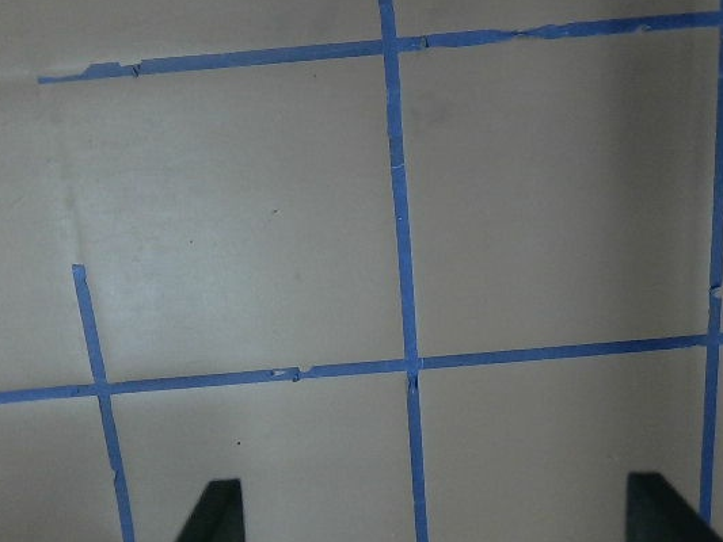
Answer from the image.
In this picture, how far from the camera is the spot at pixel column 101, row 233? (Unit: inches) Leave out the unit.
18.8
between the spot at pixel column 414, row 530 and the spot at pixel column 575, row 95 which is further from camera
spot at pixel column 414, row 530
Need depth of the spot at pixel column 673, row 100 from the camera. (Unit: inches) Leave out the unit.
17.6
